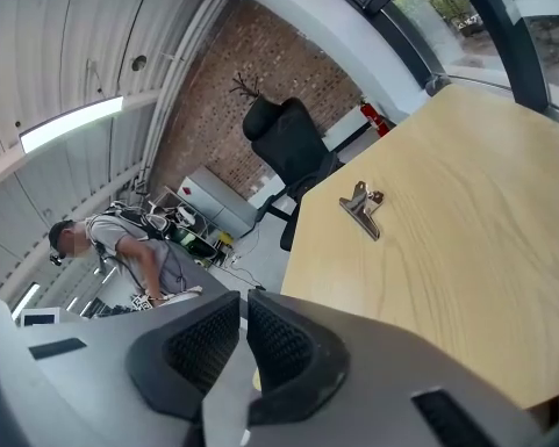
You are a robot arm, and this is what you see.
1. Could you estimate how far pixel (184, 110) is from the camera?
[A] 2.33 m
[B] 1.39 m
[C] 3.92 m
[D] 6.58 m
A
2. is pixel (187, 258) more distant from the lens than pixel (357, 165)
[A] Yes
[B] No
A
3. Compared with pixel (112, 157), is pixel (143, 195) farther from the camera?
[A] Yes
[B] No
A
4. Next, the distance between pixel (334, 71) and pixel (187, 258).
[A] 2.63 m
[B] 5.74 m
A
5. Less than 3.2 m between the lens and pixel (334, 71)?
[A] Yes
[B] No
A
